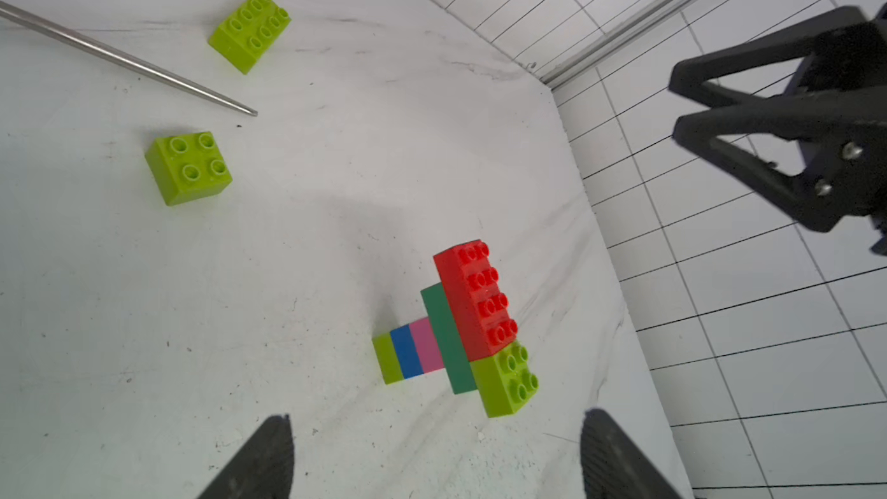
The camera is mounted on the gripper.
Input: What forward advance puts the fingertips level with the lime-green studded plastic brick at (x=247, y=34)?
Output: 26.8cm.
Input: Along the gripper frame's vertical axis, how far is the lime-green studded plastic brick at (x=247, y=34) from where the gripper points?
Output: Up by 3.9cm.
Input: Along the tool's pointing axis, how far past the tip is the long lime-green plastic brick at (x=505, y=381)?
Output: 11.3cm.
Input: How far sideways must you move the gripper to be aligned with the lime-green studded plastic brick at (x=247, y=34)?
Output: Left by 13.3cm.
Input: So is the long lime-green plastic brick at (x=505, y=381) left of the fingers, or right of them?
Output: Right.
